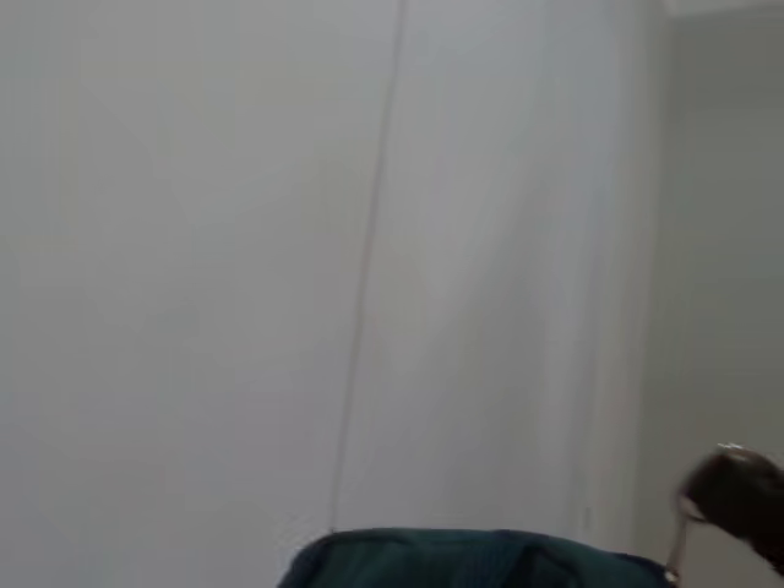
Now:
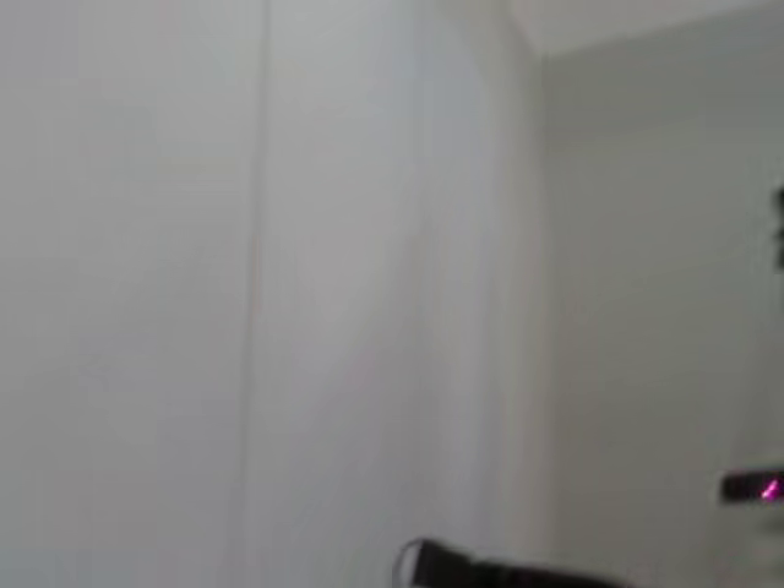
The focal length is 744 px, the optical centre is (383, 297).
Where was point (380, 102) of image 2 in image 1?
[517, 42]
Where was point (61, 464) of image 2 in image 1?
[198, 369]
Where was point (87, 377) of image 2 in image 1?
[226, 289]
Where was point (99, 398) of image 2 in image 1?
[235, 311]
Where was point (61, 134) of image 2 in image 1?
[219, 45]
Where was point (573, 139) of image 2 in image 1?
[708, 100]
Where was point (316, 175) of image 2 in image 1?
[448, 113]
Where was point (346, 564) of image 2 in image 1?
[442, 504]
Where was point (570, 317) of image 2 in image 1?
[683, 289]
